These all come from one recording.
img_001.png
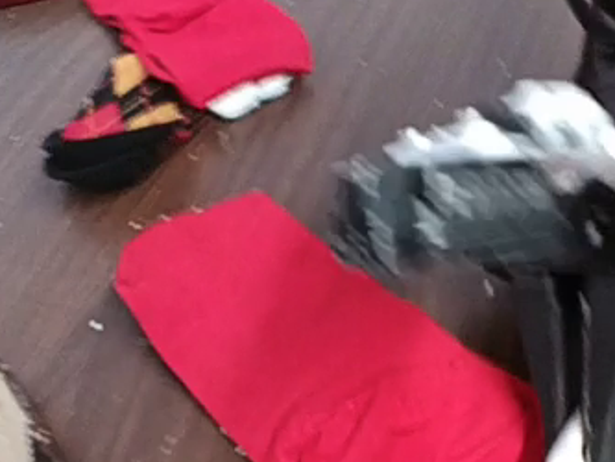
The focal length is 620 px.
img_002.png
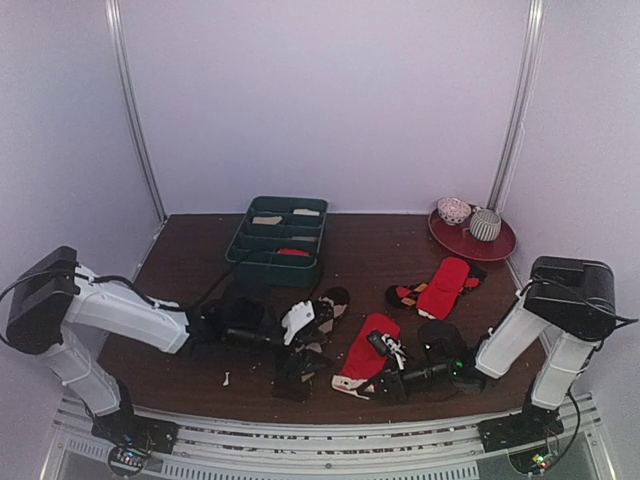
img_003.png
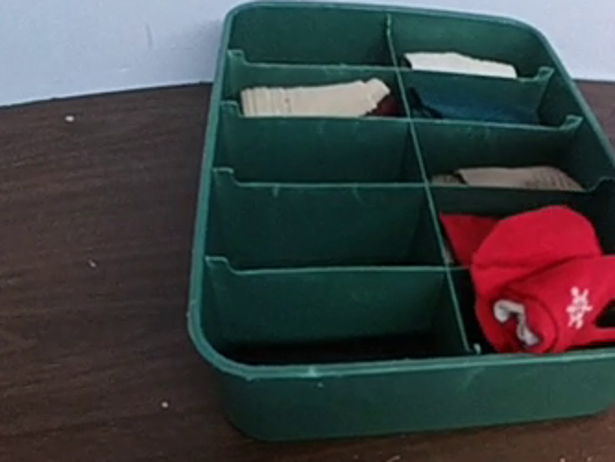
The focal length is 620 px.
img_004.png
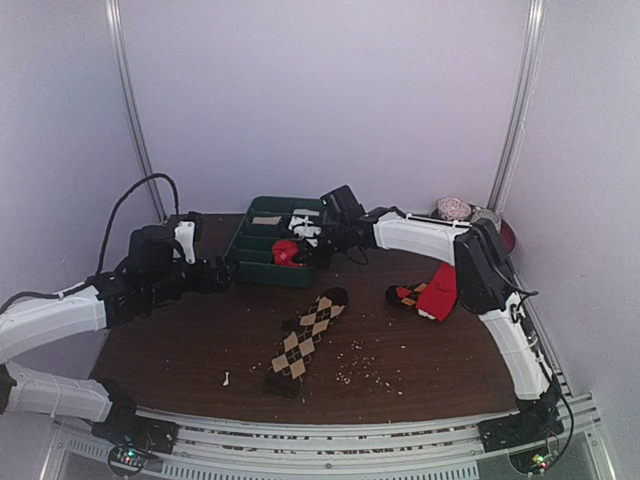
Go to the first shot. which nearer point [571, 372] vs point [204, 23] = point [571, 372]
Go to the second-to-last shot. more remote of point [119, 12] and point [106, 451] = point [119, 12]
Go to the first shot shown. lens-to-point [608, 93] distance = 192 millimetres
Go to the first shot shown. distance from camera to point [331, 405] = 214 millimetres
